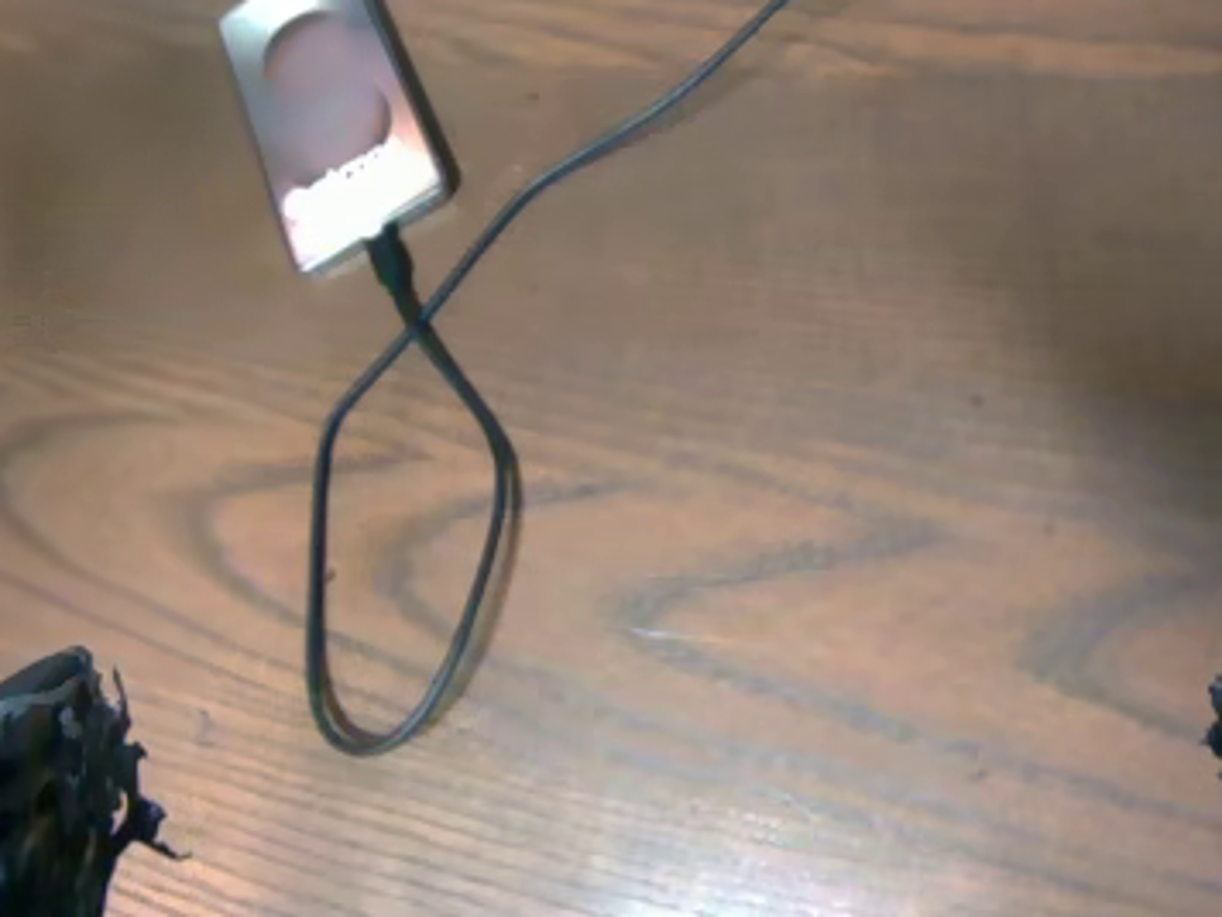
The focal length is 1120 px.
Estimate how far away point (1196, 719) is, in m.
0.329
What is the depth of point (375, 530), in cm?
42.6
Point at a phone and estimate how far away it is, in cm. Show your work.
Pixel: (355, 156)
Edges: (254, 140), (412, 73)
Size in the image = sqrt((412 - 254)^2 + (140 - 73)^2) = 172 px
True size: about 8.2 cm
Distance = focal length * true size / size in the image = 1120 * 8.2 / 172 = 53.4 cm
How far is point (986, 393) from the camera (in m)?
0.384
